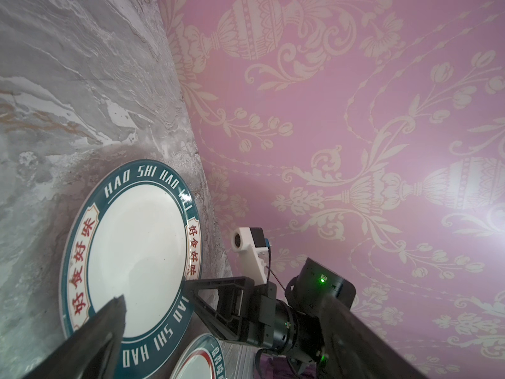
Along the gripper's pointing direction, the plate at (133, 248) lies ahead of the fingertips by 4 inches.
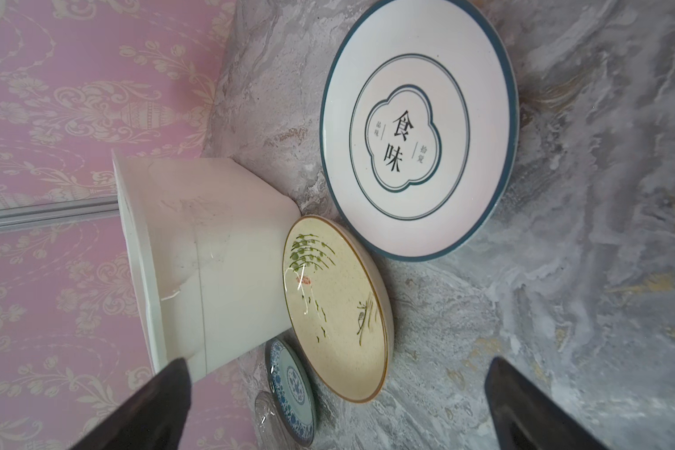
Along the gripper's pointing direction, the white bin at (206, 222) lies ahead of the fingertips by 8 inches.
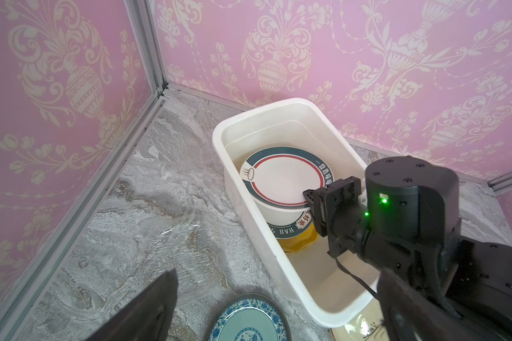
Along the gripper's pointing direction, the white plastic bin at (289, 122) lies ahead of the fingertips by 15 inches.
